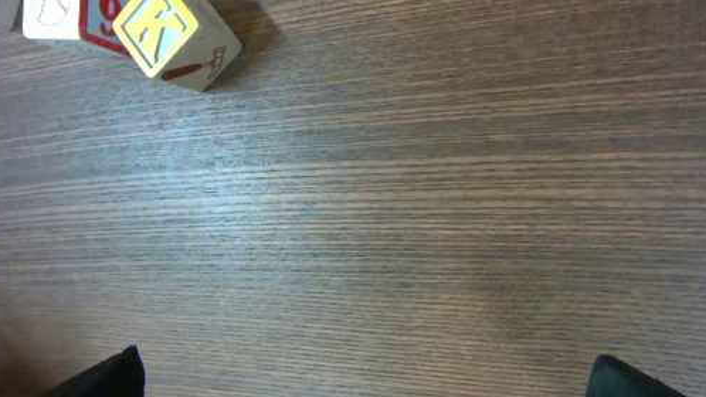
Depth of the surface at x=355, y=253 from the viewer?
Estimated at 7.4 inches.
Please report the distance between the lens and the surface at x=306, y=44.
Around 7.5 inches.
How far does the surface at x=321, y=54 lie from the point of view of this shot?
I'd estimate 7.4 inches.
